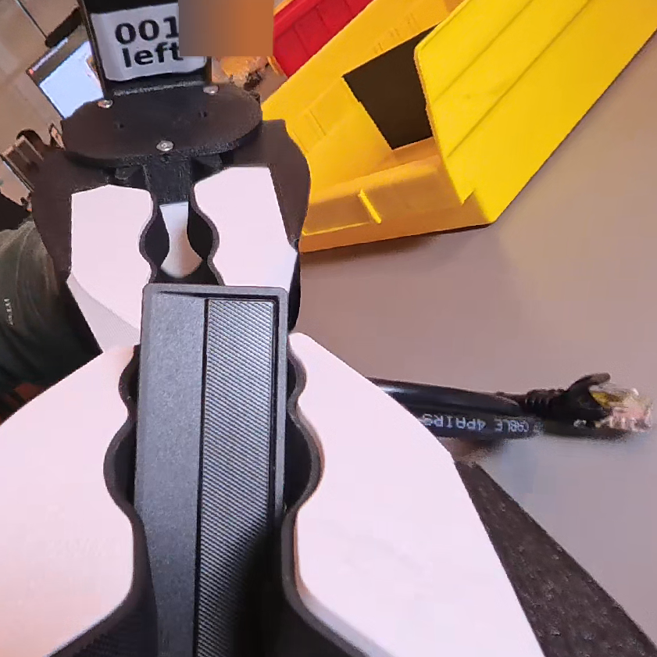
In the actual world, pixel <579, 347> is how far from pixel <171, 651> in centimetres? Digits only.

20.6

Between pixel <516, 307> and pixel <387, 590>, which is further from where the shot was taken?

pixel <516, 307>

Estimate depth: pixel <357, 288>. Answer in centimetres. Digits only.

40.4

closer to camera: pixel <531, 86> or pixel <49, 613>?

pixel <49, 613>

From where the camera stands, is pixel <579, 347> or pixel <171, 651> closer?

pixel <171, 651>

